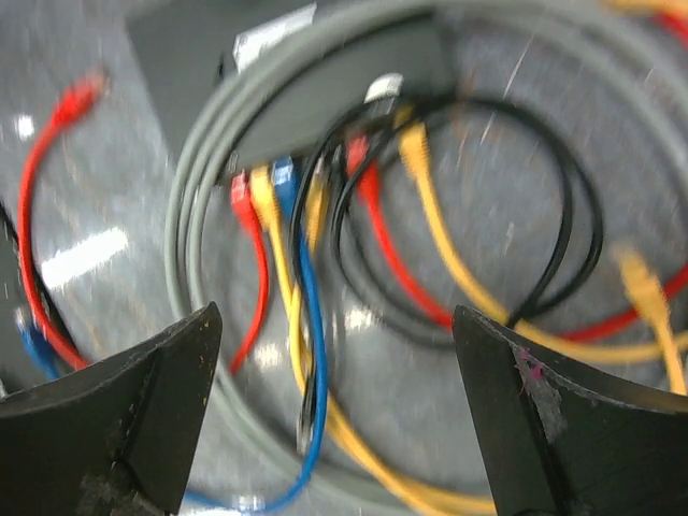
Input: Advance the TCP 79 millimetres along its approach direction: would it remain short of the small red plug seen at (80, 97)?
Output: yes
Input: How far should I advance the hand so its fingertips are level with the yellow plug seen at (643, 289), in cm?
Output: approximately 4 centimetres
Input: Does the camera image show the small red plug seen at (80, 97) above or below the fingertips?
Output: above
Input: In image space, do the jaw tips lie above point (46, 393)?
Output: yes
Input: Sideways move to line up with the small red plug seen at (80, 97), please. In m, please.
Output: 0.17 metres left
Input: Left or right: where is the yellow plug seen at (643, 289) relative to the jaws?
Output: right
